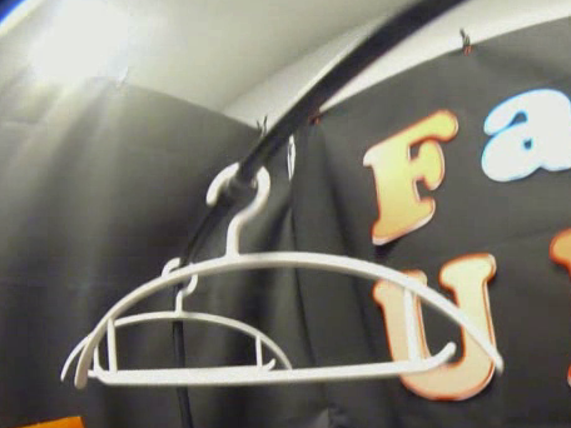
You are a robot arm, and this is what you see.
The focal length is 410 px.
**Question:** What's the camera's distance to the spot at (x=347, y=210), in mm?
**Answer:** Estimated at 1164 millimeters.

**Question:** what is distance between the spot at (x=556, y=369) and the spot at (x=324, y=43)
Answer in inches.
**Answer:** Approximately 94.4 inches.

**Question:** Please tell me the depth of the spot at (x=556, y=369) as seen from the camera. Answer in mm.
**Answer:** 528 millimeters, roughly.

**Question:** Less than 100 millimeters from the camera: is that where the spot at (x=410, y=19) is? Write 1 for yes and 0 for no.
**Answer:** 0

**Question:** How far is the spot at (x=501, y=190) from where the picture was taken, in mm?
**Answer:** The spot at (x=501, y=190) sits about 772 millimeters away.

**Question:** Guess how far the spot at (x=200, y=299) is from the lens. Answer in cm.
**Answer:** 96.2 centimeters from the camera.

